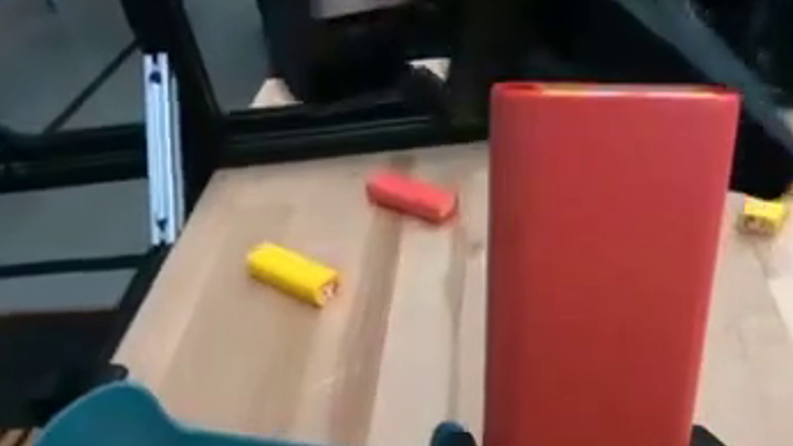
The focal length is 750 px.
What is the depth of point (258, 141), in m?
0.652
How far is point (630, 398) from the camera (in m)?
0.085
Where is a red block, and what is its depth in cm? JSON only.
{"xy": [607, 355], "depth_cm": 8.4}
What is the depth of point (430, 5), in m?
0.166
